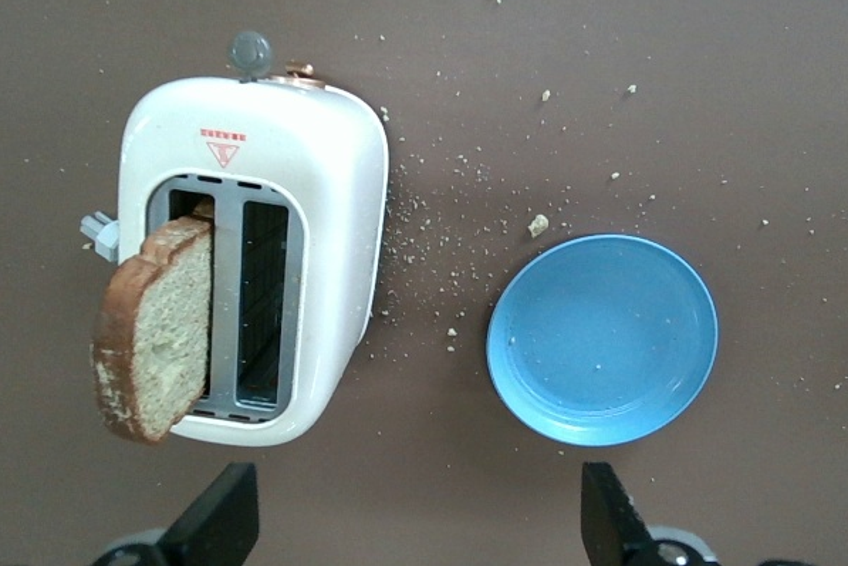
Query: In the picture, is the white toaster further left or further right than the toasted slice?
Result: right
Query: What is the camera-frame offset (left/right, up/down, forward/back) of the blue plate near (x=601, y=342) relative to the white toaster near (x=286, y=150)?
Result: right: 21.9 cm / down: 12.8 cm / forward: 20.1 cm
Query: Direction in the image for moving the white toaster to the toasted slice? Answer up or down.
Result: down
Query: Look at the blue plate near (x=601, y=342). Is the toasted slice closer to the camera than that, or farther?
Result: closer
